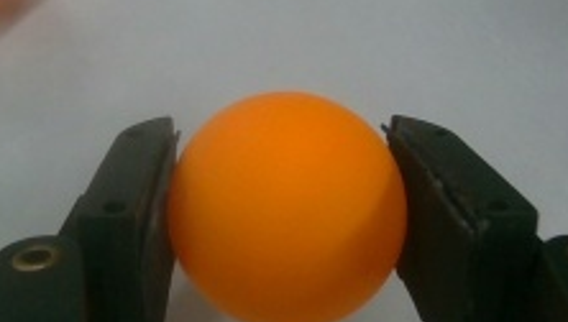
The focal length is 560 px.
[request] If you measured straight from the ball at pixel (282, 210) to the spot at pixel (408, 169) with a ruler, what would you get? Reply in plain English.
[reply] Looks like 2.4 cm.
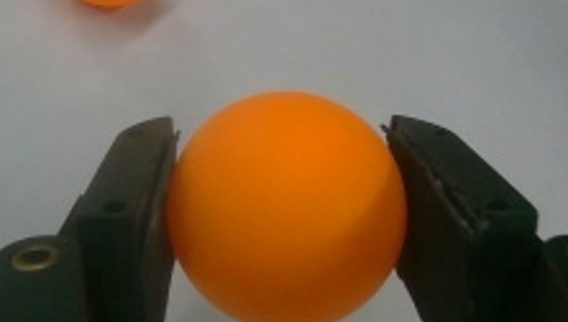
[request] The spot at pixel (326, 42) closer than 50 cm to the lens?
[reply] yes
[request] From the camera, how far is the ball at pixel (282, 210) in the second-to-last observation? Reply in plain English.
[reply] Maybe 7.1 cm.
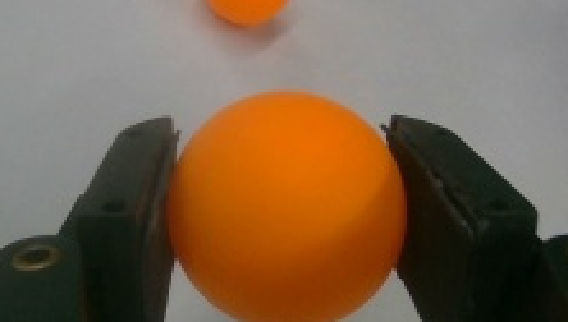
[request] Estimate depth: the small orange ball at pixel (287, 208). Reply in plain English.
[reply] The depth is 7.1 cm.
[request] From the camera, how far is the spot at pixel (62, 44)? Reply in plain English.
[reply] The depth is 21.7 cm.
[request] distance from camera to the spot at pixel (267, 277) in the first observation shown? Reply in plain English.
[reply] Approximately 7.2 cm.
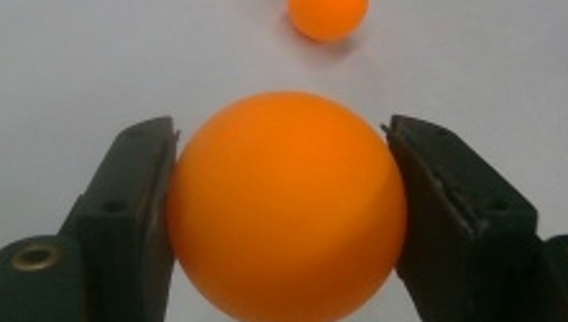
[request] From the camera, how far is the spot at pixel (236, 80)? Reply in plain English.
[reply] About 26.0 cm.
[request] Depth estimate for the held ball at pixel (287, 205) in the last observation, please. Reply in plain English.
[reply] 7.0 cm, roughly.
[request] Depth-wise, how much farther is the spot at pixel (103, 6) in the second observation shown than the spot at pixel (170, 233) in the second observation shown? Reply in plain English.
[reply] By about 11.3 cm.
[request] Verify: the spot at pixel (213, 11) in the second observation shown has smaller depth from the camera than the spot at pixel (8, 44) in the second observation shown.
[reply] no
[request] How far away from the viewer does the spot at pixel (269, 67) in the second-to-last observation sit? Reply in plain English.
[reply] Estimated at 25.0 cm.
